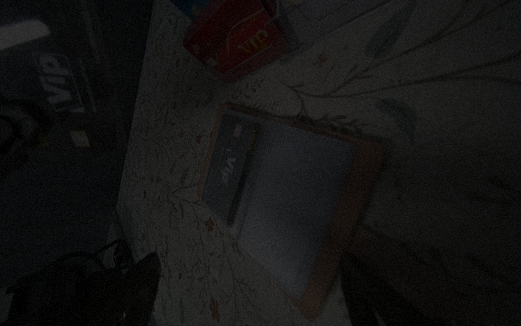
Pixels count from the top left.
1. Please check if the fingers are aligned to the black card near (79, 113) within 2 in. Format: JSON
{"answer": false}
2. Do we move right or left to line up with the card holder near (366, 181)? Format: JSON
{"answer": "right"}
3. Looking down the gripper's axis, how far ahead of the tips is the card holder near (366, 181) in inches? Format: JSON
{"answer_in": 0.7}
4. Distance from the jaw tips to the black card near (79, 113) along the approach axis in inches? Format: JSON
{"answer_in": 2.1}
